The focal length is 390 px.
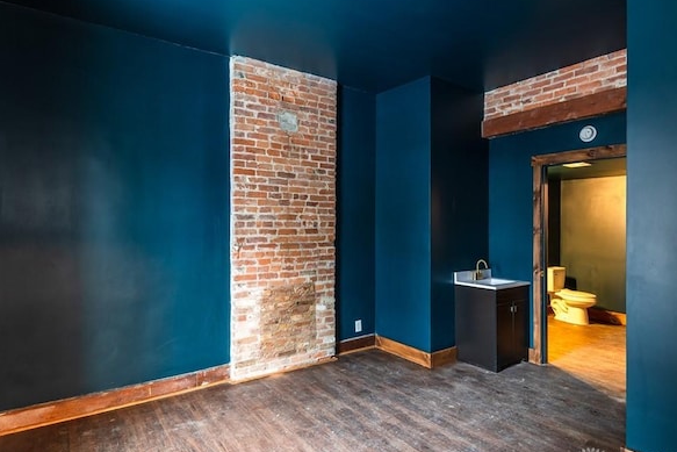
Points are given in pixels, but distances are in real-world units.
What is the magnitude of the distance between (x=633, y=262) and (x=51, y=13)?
13.6 ft

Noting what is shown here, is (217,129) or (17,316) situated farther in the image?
(217,129)

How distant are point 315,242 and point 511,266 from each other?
218cm

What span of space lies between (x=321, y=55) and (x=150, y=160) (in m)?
1.75

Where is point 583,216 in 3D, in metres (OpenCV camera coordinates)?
(4.10, -0.15, 6.66)

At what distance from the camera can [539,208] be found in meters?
4.10

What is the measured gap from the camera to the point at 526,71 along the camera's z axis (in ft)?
12.9

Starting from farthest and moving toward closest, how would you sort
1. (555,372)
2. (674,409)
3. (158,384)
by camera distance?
1. (555,372)
2. (158,384)
3. (674,409)

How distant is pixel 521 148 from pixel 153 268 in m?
3.82

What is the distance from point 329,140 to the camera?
4.18m

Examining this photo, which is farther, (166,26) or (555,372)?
(555,372)

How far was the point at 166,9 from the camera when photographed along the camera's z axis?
2.75m

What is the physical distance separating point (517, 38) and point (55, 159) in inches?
145

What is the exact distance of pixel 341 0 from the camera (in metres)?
2.65

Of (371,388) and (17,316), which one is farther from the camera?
(371,388)

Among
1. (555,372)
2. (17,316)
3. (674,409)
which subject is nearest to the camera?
(674,409)

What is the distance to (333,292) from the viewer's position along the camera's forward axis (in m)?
4.20

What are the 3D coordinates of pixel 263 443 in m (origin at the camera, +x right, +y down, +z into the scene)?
(-0.49, 1.41, 2.52)

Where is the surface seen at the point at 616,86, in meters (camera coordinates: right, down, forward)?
(2.42, -1.21, 3.48)

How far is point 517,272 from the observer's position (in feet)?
14.1

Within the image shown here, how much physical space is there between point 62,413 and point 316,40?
344 centimetres

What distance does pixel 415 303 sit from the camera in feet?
13.7

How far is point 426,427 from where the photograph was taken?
2.74 meters
